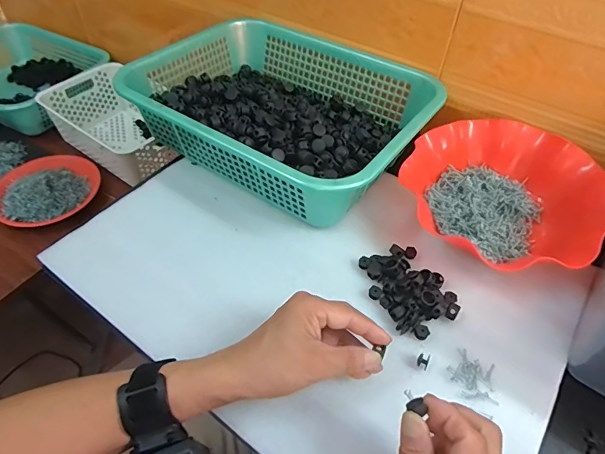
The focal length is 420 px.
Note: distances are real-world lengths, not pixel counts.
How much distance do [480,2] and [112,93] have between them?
0.869 m

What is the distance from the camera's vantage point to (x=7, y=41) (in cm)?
109.8

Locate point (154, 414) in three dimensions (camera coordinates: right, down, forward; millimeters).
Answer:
(-113, 143, 324)

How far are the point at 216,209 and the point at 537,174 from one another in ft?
1.359

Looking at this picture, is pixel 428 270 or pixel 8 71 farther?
pixel 8 71

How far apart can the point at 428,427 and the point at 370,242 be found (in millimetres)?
235

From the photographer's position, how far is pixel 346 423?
1.244 ft

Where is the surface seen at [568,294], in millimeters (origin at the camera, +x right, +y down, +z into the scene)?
(283, 71, 452)

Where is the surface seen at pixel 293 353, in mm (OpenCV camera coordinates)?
(-7, 101, 340)

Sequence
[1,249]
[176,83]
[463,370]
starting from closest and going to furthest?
[463,370] < [176,83] < [1,249]

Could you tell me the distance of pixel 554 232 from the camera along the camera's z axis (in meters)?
0.494

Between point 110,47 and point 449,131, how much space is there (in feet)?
4.032

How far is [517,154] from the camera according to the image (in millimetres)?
551

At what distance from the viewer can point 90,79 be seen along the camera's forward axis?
3.190ft

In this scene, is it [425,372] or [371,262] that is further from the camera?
[371,262]

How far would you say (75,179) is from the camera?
86.4 cm

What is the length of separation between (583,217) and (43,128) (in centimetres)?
106.8

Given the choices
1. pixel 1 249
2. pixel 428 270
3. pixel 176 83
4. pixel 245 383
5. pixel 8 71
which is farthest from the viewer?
pixel 8 71

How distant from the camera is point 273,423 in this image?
373 mm

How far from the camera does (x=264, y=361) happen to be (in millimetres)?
336

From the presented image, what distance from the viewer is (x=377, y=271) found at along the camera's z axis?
467 mm

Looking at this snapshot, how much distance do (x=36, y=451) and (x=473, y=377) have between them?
1.200ft

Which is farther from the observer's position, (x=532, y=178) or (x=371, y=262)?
(x=532, y=178)
